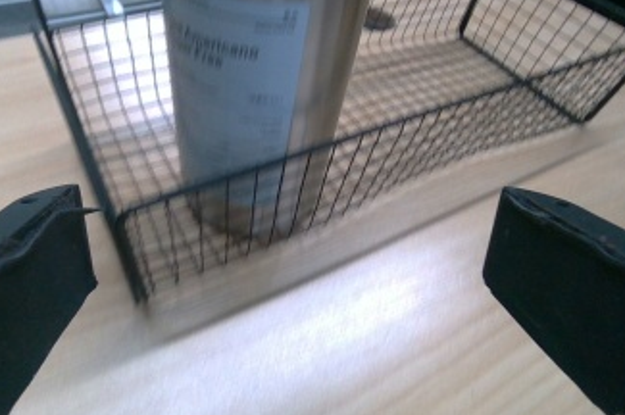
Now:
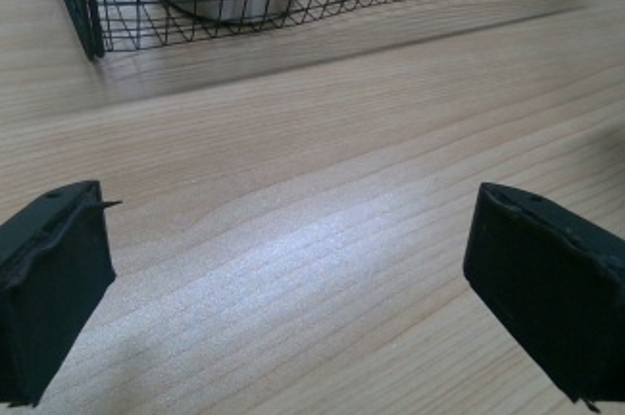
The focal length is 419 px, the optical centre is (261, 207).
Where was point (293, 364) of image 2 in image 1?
out of view
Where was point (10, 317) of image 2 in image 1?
on the gripper
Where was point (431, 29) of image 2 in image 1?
[451, 201]
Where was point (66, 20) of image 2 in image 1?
[114, 251]
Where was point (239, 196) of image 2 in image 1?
out of view
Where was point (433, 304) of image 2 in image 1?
out of view
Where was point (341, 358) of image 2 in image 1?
out of view
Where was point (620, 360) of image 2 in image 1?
on the gripper
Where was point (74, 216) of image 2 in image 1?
on the gripper
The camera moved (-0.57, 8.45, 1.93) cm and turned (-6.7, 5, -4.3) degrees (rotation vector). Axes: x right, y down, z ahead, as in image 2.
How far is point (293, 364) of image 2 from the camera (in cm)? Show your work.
Match in image 1: out of view, so can't triangulate
Depth by eye ≈ 14.2 cm
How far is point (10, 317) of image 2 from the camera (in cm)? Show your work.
Match in image 1: it moves with the camera, so can't triangulate
Depth by eye ≈ 6.5 cm
